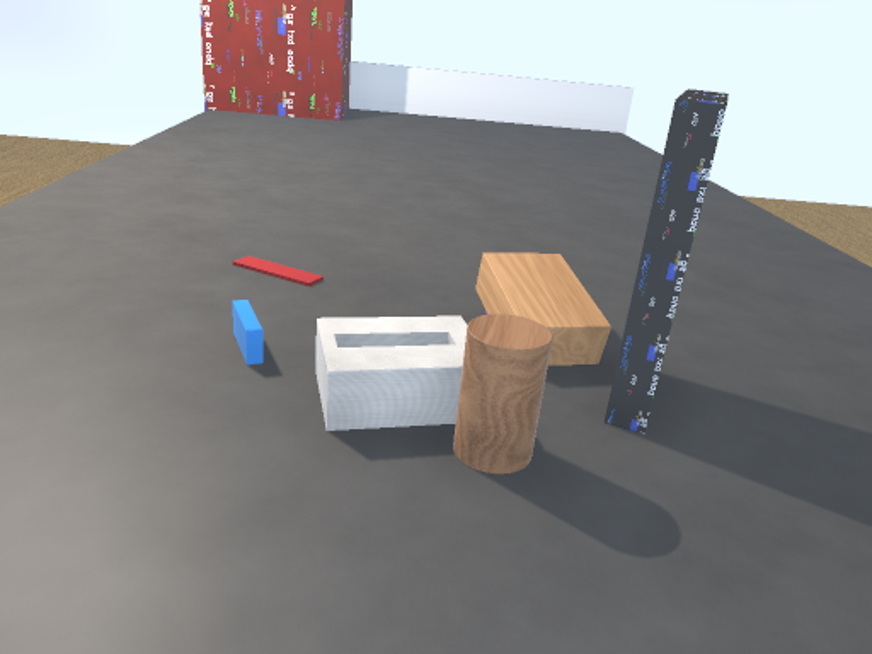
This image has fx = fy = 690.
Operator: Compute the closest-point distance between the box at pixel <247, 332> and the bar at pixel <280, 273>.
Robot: ~11 cm
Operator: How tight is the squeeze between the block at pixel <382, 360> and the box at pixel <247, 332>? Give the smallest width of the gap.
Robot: ~4 cm
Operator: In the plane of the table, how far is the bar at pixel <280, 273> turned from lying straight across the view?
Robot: ~27 deg
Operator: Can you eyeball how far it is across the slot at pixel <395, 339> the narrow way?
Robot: ~2 cm
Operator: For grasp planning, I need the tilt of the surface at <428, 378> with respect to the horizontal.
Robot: ~90 deg
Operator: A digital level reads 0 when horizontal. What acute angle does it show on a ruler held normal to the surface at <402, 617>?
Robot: ~90 deg
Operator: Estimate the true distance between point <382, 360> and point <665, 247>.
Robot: ~19 cm
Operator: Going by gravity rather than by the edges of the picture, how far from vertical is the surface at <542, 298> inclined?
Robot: ~78 deg
